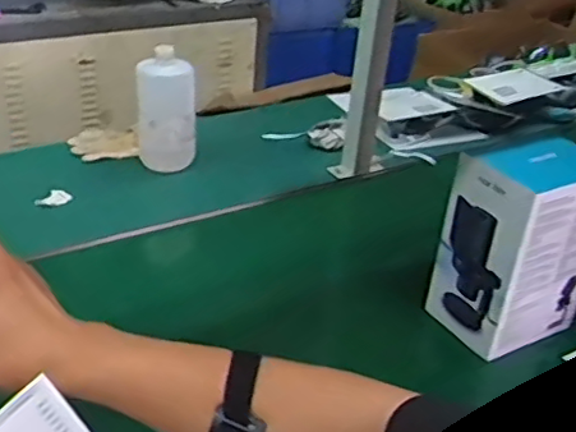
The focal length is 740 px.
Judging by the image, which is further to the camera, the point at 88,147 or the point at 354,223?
the point at 88,147

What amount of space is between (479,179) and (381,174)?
1.705ft

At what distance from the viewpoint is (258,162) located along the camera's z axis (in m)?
1.35

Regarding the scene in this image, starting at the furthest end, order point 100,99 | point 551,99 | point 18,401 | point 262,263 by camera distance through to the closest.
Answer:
point 100,99 > point 551,99 > point 262,263 > point 18,401

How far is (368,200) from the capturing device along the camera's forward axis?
4.020 feet

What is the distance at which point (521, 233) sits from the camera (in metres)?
0.82

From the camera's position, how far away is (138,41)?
218.8cm

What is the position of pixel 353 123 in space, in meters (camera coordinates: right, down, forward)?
(0.119, -0.170, 1.351)

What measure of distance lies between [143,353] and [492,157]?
0.49 metres

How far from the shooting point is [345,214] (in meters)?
1.19

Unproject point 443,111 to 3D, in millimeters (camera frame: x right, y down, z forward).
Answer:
(318, -213, 1511)

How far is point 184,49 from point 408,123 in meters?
1.27

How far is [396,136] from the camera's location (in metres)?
1.46

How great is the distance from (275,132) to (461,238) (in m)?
0.60

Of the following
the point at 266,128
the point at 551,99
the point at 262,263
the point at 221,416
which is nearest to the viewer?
the point at 221,416

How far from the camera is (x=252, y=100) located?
266.4cm

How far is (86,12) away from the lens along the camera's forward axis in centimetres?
228.2

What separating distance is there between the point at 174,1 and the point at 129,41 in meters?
0.34

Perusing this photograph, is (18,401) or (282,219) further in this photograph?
(282,219)

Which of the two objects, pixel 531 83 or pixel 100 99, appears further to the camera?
pixel 100 99

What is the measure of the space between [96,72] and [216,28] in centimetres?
51.0

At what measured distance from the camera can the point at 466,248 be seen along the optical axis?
35.11 inches

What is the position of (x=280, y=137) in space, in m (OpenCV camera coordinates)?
(-0.015, -0.150, 1.408)
